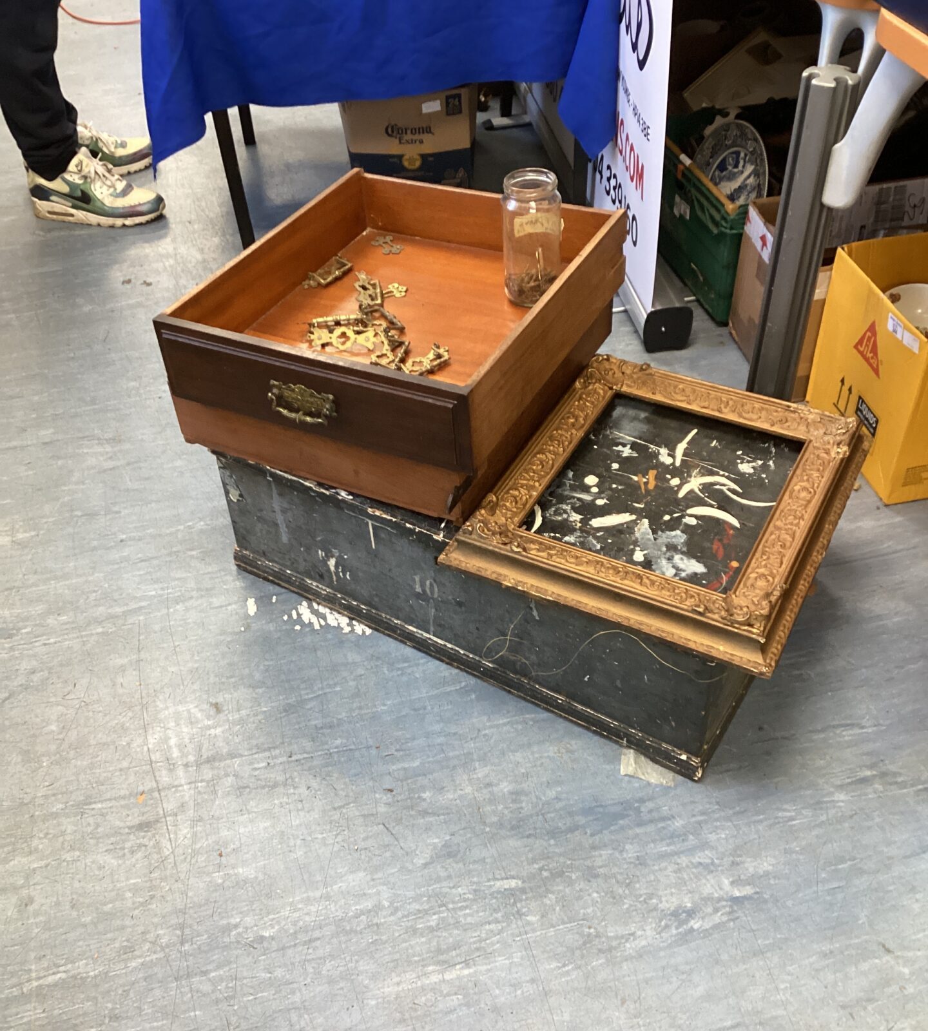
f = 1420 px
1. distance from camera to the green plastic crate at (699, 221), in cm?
242.9
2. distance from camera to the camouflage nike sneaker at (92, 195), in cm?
292.2
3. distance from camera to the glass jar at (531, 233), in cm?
188.7
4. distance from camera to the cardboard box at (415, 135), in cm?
270.3
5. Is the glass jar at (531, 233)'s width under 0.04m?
no
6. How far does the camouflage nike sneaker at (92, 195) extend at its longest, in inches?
11.1
